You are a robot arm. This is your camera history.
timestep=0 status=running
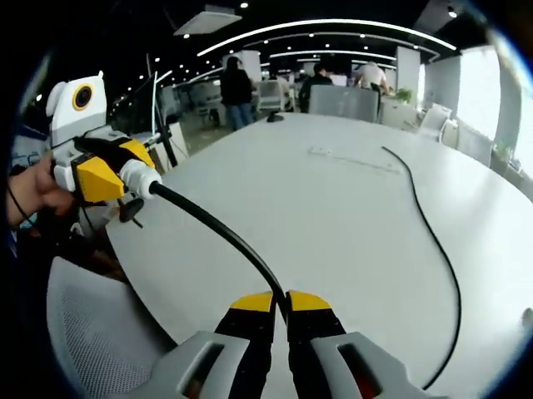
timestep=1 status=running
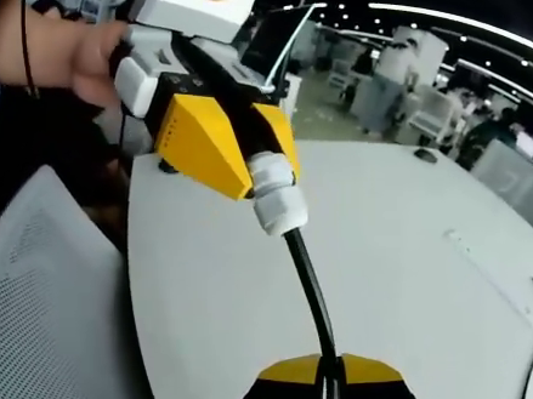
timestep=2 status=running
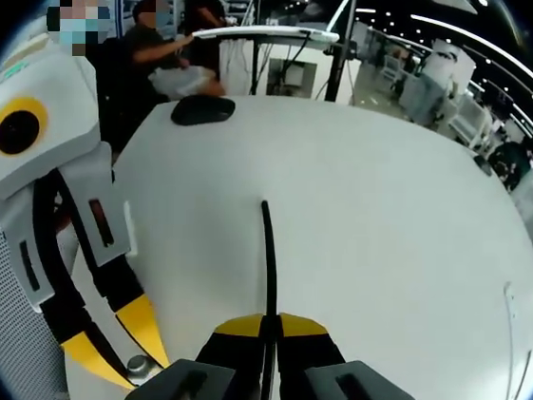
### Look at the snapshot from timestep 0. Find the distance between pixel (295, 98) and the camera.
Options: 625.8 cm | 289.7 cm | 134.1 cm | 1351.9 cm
289.7 cm

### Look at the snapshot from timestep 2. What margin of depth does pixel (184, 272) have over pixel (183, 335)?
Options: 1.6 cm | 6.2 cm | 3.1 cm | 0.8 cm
3.1 cm

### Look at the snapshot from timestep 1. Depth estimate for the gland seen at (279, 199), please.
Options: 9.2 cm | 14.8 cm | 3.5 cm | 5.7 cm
9.2 cm

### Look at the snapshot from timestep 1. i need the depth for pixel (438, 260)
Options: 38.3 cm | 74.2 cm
38.3 cm

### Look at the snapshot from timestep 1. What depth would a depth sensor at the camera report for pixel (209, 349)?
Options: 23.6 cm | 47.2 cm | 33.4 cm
23.6 cm

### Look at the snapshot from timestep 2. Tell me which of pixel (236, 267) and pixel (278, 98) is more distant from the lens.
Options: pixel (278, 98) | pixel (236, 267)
pixel (278, 98)

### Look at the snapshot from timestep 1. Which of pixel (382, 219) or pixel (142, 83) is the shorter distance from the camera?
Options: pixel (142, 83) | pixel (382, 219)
pixel (142, 83)

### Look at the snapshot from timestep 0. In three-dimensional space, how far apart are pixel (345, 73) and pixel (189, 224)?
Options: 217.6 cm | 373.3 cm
373.3 cm

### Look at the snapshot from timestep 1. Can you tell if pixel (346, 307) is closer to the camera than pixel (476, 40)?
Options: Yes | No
Yes

